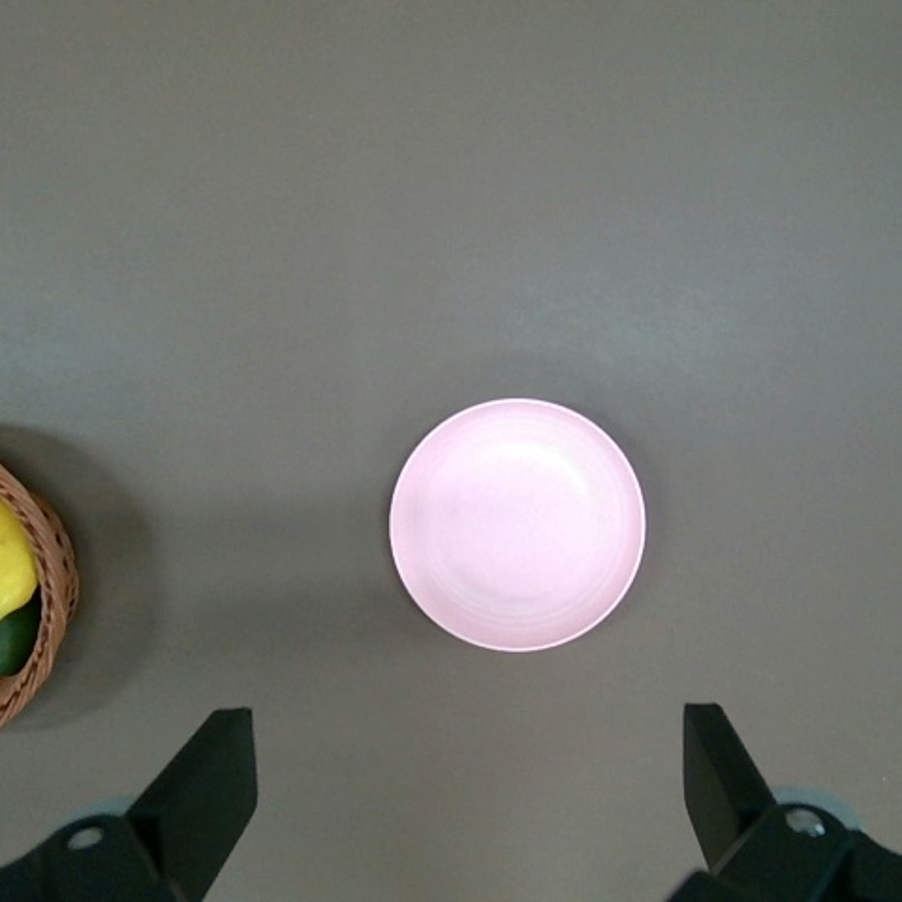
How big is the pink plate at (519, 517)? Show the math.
Actual span ≈ 19.6 cm
Opposite edges: (428, 435), (606, 614)
Span in pixels = √((606 - 428)² + (614 - 435)²) = 252 px
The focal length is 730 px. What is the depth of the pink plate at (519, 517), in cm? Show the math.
Depth = focal length × actual span / span in pixels = 730 × 19.6 / 252 = 56.8 cm
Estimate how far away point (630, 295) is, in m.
0.571
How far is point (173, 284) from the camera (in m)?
0.568
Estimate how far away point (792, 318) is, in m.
0.573
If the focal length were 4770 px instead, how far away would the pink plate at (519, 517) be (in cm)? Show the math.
Depth = focal length × actual span / span in pixels = 4770 × 19.6 / 252 = 371.0 cm
